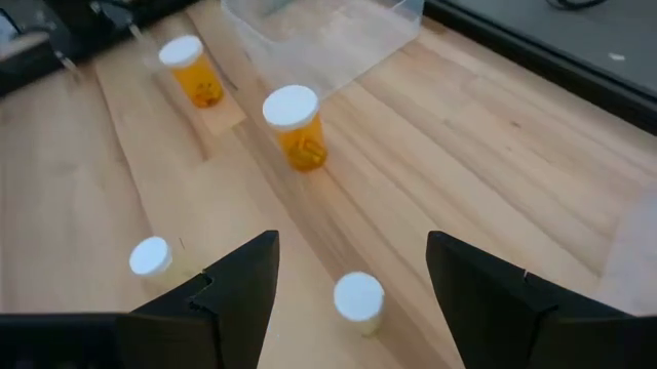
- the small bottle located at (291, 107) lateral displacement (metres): left by 0.039
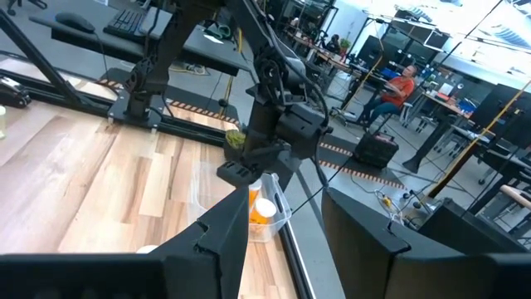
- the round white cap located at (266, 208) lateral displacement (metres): left by 0.005
